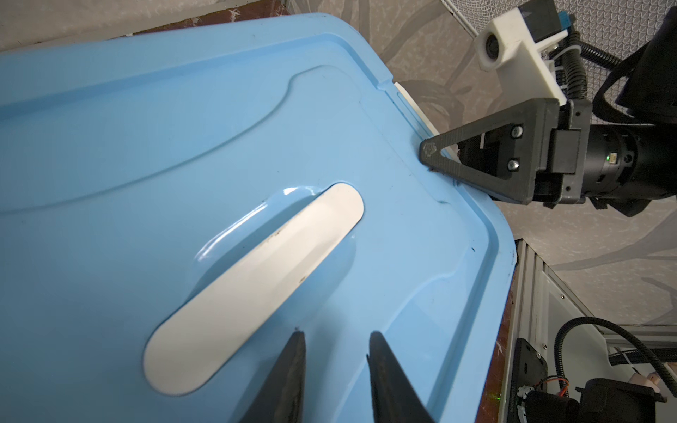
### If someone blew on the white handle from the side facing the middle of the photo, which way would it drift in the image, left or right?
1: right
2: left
2: left

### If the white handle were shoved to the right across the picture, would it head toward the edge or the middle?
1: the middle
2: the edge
1: the middle

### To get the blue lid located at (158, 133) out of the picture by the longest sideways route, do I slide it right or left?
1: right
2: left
1: right

